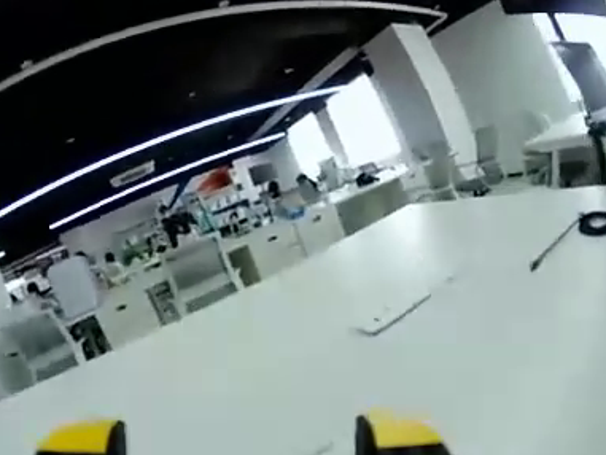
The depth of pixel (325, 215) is 2.72m.
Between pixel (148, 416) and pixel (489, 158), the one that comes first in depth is pixel (148, 416).
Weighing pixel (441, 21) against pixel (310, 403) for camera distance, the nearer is pixel (310, 403).
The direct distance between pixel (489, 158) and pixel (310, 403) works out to 3.62m.
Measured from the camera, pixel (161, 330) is 0.89m away.
